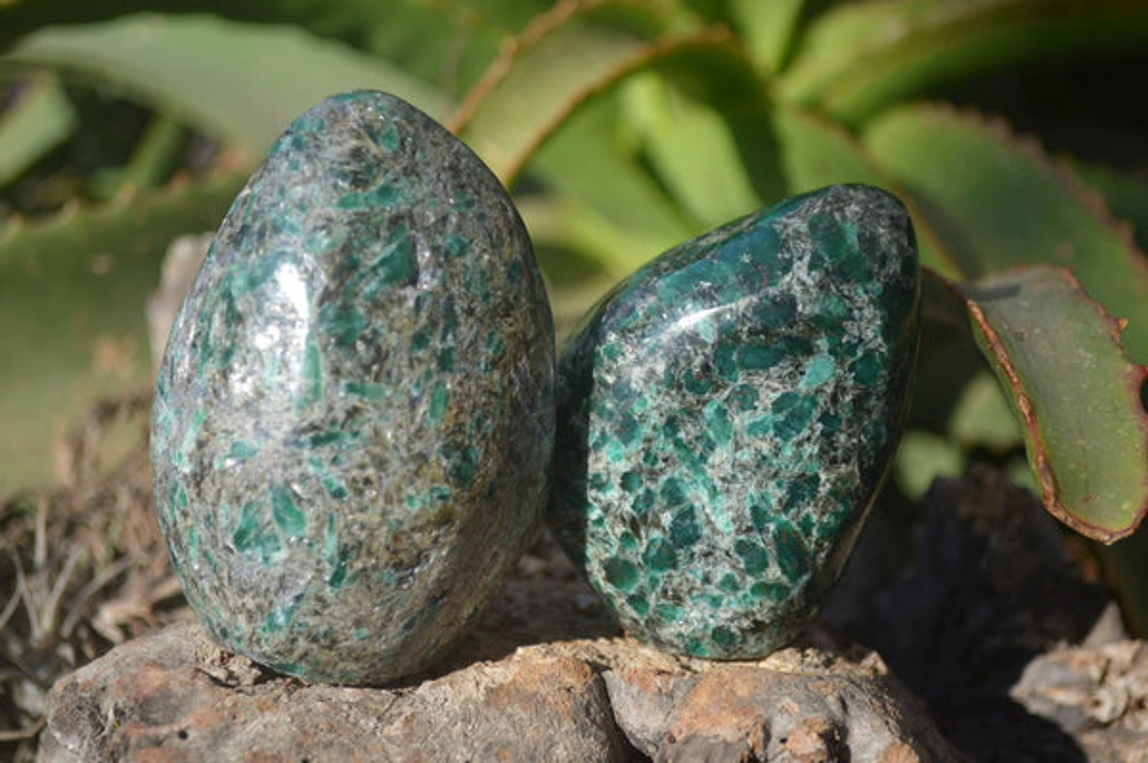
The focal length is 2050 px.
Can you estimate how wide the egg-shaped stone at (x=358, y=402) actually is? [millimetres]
67 mm
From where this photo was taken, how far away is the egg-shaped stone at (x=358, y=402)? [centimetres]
34 cm
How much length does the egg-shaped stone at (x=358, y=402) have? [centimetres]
10 cm
